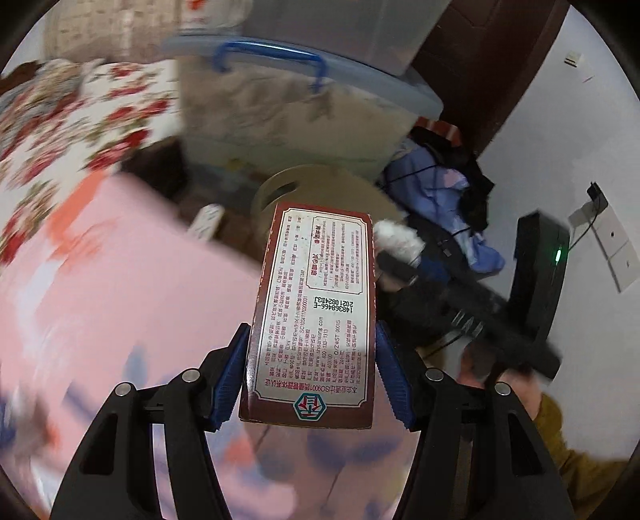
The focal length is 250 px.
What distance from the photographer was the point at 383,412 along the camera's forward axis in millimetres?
187

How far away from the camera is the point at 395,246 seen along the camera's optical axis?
0.595 feet

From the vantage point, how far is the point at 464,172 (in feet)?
2.085

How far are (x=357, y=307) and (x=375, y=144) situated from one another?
0.310 m

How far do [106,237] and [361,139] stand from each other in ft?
1.211

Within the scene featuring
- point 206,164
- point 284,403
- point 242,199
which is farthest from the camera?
point 242,199

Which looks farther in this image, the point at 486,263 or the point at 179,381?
the point at 486,263

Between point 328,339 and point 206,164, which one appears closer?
point 328,339

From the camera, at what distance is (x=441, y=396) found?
64 mm

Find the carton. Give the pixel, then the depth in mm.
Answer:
(315, 315), 112 mm

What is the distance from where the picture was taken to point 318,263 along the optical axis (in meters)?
0.126

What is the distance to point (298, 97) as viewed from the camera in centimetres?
27.9

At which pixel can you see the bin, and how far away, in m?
[279,187], 0.359 m

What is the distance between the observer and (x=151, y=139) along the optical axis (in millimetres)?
408

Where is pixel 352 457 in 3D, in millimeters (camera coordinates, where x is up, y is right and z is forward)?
(-159, 33, 160)

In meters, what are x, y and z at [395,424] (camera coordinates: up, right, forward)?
(-0.142, 0.075, 0.183)

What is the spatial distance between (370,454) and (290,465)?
70 mm

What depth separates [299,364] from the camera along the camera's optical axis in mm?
100

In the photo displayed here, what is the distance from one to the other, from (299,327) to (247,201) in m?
0.441
